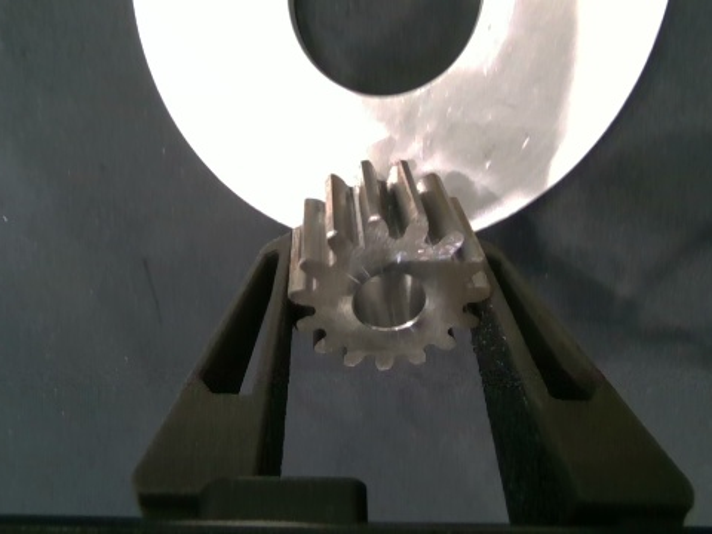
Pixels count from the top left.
* **camera range to the white disc near (220, 134):** 14.4cm
* **depth reading for point (665, 442):** 17.9cm
* **point (626, 459) compared to point (83, 246), nearer:** Point (626, 459)
* **point (503, 309) depth from viewpoint:** 9.5cm
* **point (559, 233)/point (116, 330) farther from lens:** Point (116, 330)
* **point (392, 181) camera range:** 11.9cm
* **distance from point (626, 459) to the white disc near (220, 134):** 12.8cm
